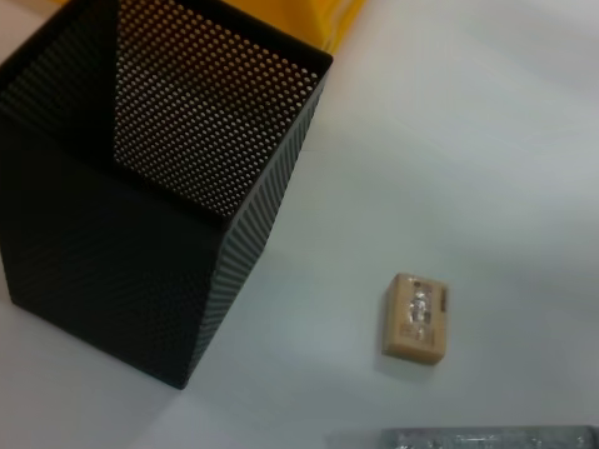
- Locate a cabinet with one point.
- I can't tell, because I don't see any cabinet.
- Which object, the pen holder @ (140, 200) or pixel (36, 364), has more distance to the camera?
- pixel (36, 364)
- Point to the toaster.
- There isn't a toaster in this view.
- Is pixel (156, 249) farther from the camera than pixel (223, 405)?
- no
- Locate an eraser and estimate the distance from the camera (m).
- (417, 318), 0.30 m
